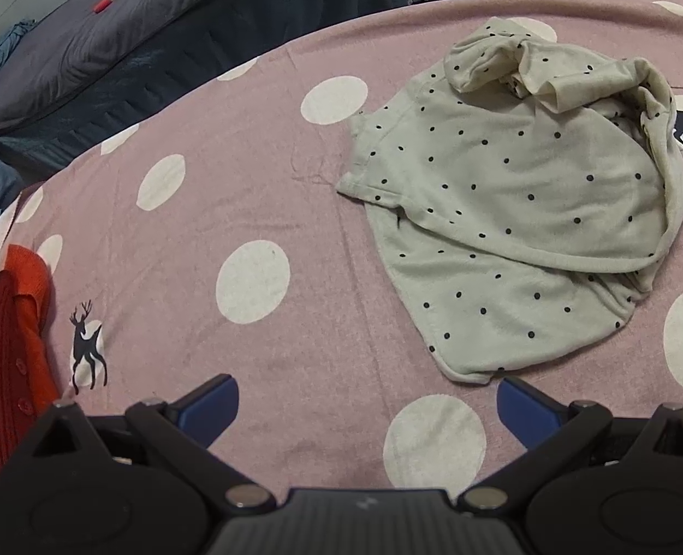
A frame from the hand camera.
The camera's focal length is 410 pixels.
Query: Is the gap between the camera and point (211,33) smaller than 370 millimetres? Write 1 for yes and 0 for no.
Result: 0
Query: Which one is less deep in the scene, point (91,465) or point (252,46)?
Result: Point (91,465).
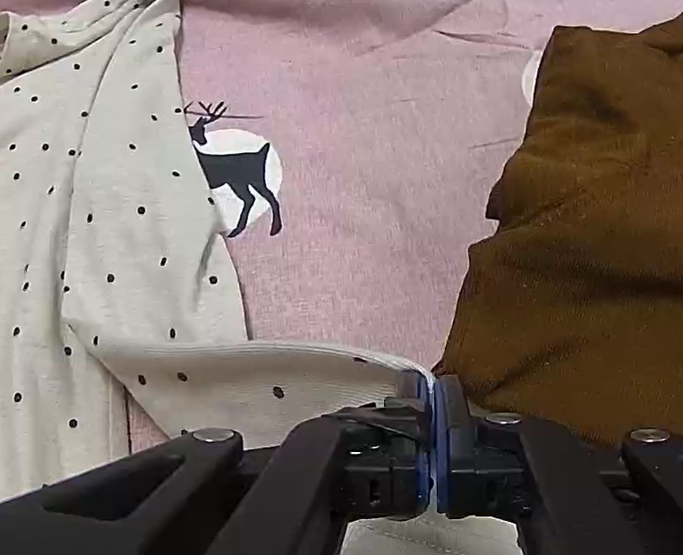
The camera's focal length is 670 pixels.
Query: Is the gap between the camera and point (140,225) smaller than 100 millimetres? Write 1 for yes and 0 for no.
Result: 0
